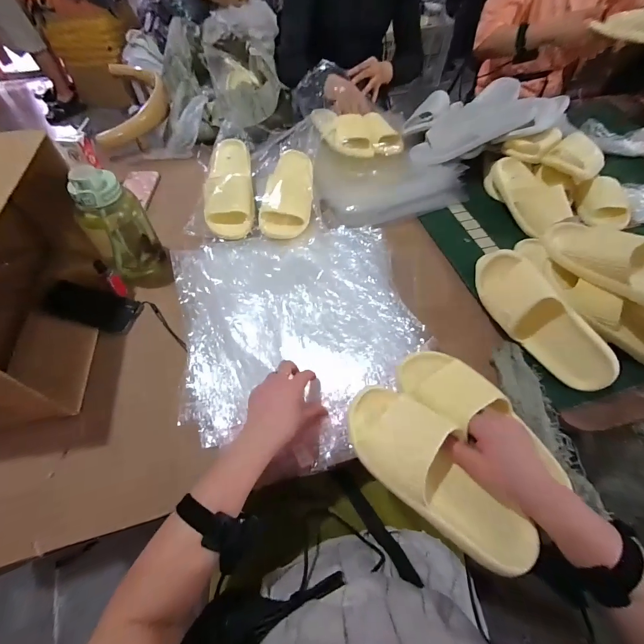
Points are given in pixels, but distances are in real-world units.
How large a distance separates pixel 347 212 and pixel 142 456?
688 mm

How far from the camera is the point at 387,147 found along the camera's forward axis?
87.8 centimetres

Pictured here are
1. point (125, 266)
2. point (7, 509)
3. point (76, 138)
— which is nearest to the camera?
point (7, 509)

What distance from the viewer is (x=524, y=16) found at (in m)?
1.141

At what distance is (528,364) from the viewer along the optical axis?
0.577 metres

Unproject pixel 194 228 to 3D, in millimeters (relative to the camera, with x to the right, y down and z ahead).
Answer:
(-277, -203, 721)

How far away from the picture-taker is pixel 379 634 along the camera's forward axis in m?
0.294

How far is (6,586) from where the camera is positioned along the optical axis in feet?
3.090

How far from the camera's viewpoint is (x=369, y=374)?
0.536m

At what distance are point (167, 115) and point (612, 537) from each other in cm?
140.9

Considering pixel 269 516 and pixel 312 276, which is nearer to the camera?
pixel 269 516

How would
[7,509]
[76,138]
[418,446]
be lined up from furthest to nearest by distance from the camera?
[76,138] > [7,509] > [418,446]

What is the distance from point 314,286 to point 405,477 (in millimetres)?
379

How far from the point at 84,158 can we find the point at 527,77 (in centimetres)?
152.6

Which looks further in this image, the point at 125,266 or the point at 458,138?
the point at 458,138

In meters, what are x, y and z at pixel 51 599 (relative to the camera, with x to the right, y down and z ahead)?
(-0.785, 0.805, 0.964)

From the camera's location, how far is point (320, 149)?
81.5 centimetres

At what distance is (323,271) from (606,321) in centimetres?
49.4

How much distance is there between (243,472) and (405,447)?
20.1 cm

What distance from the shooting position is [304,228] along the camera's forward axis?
2.392 feet

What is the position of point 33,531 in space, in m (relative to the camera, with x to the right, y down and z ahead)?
(-0.426, 0.310, 0.490)

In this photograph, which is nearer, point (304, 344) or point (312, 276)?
point (304, 344)

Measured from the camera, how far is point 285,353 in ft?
1.867
